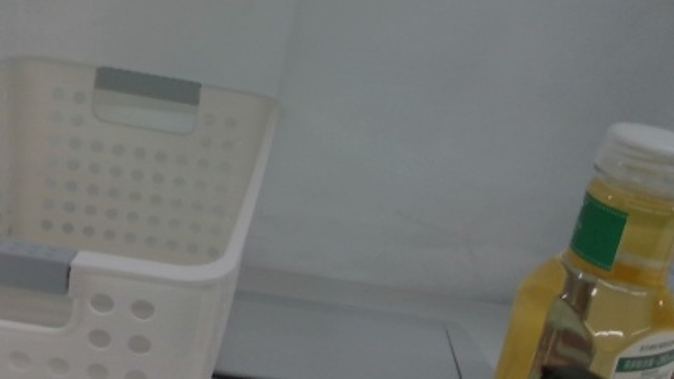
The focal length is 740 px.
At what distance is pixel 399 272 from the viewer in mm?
575

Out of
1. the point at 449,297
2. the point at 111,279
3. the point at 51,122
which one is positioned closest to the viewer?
the point at 111,279

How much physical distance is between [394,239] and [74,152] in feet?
0.780

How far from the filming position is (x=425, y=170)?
540 millimetres

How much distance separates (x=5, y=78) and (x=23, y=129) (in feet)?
0.138

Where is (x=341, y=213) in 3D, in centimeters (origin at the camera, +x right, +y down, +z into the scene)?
(0.4, 1.8, 55.0)

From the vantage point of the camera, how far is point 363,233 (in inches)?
21.97

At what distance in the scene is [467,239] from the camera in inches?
22.27

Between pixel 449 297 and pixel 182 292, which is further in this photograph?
pixel 449 297

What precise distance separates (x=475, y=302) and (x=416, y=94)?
171mm

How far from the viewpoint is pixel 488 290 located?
0.587m

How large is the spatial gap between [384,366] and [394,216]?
4.87 inches

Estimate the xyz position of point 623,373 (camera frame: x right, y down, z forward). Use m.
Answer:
(0.114, 0.073, 0.313)

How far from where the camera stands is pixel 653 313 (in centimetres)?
31.6

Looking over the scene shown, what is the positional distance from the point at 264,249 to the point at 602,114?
25.9 cm

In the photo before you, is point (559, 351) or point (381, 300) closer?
point (559, 351)

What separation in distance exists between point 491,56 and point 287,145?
15.2cm

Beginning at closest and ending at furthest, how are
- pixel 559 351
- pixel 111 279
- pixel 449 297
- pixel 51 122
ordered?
1. pixel 111 279
2. pixel 559 351
3. pixel 51 122
4. pixel 449 297

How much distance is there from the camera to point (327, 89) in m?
0.508

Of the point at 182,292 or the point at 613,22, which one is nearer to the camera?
the point at 182,292

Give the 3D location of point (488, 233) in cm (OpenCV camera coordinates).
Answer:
(11.2, 3.2, 56.4)

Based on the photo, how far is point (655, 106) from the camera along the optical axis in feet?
1.747

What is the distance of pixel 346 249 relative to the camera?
564 millimetres
